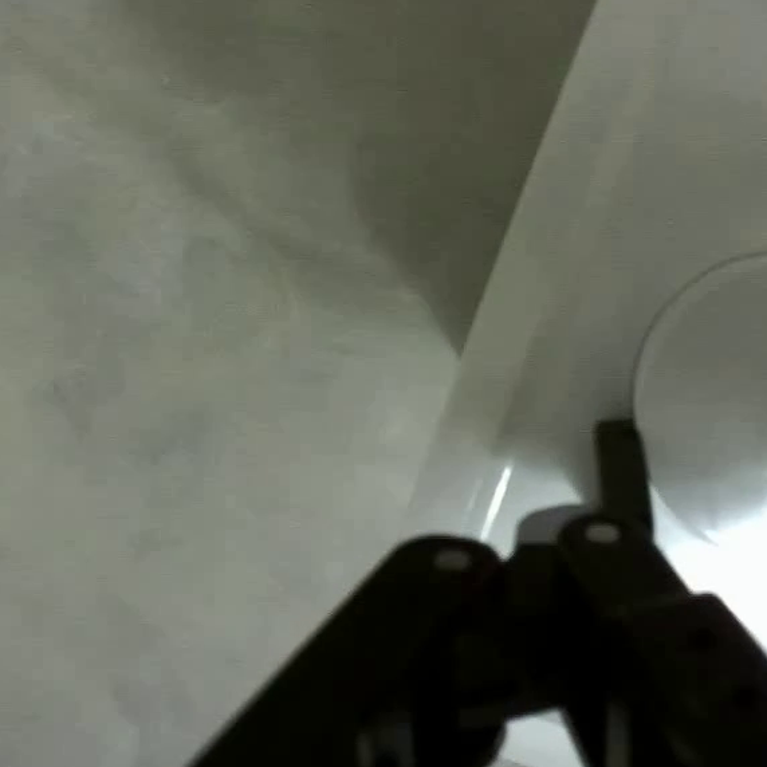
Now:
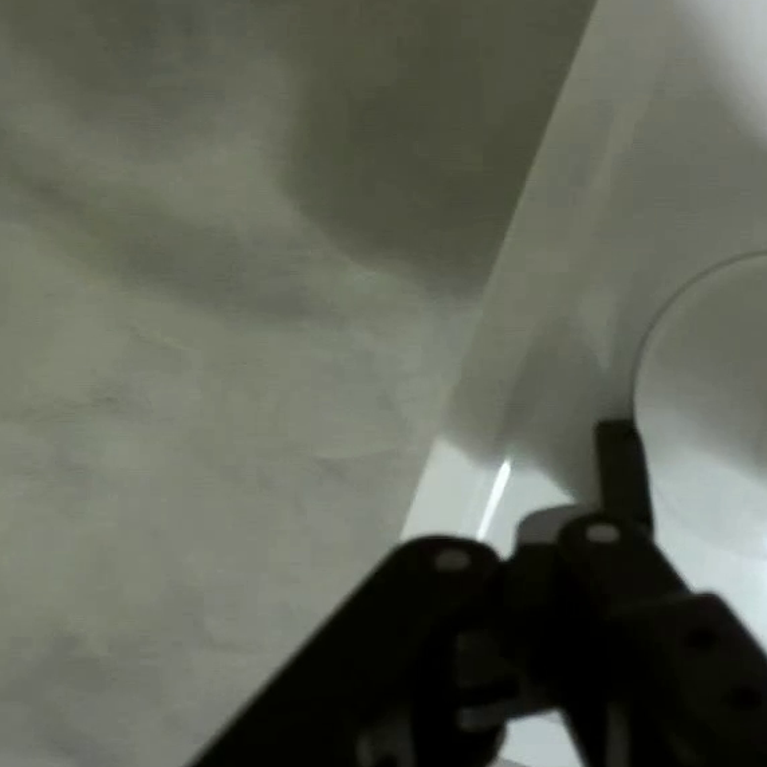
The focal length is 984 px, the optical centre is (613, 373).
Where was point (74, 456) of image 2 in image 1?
out of view
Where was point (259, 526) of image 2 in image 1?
out of view
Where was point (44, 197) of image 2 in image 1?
out of view
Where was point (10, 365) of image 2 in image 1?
out of view
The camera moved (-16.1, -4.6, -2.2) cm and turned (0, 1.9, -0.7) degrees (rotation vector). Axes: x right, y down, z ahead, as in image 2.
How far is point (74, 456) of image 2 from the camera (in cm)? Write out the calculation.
In image 1: out of view, so can't triangulate
Estimated depth: about 35.0 cm
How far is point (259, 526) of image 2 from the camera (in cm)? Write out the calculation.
In image 1: out of view, so can't triangulate
Estimated depth: about 35.8 cm
